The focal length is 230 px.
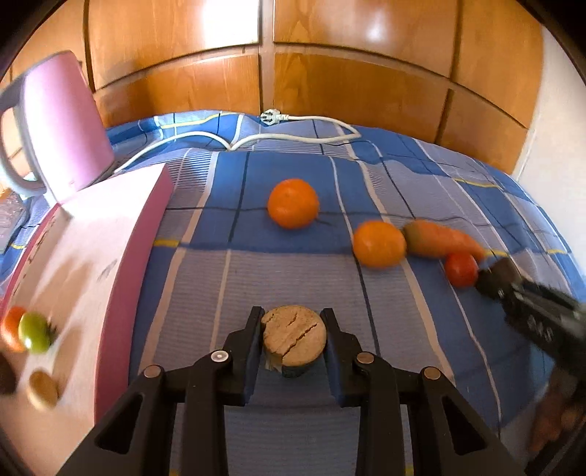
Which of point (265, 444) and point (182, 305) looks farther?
point (182, 305)

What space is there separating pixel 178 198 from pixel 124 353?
6.20 inches

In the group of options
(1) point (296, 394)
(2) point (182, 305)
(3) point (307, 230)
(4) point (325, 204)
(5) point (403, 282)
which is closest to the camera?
(1) point (296, 394)

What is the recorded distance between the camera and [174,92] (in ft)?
0.98

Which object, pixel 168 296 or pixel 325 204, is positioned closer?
pixel 168 296

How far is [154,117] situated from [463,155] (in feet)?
2.13

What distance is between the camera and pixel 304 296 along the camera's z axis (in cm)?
13.6

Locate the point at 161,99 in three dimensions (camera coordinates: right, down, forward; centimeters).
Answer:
(-24.8, -29.8, 30.1)

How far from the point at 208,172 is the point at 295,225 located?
121mm

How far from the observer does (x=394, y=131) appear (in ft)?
1.26

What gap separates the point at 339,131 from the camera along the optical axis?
0.31m

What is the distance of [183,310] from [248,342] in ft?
0.20

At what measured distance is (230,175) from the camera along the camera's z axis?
215mm

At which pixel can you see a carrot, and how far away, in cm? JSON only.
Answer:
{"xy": [441, 239], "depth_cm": 14.8}

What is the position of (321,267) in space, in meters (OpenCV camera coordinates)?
(0.021, 0.009, 0.153)

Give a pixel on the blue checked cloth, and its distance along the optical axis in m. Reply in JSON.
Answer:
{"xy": [286, 278], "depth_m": 0.145}

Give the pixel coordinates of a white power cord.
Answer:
[293,138]

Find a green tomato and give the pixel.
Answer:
(34, 331)

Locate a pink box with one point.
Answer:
(84, 263)

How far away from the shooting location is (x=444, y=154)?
0.34m

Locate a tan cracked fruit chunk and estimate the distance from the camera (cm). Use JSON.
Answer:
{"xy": [294, 338], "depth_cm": 9.4}

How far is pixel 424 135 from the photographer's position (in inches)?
15.07

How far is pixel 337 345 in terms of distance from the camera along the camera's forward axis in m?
0.09
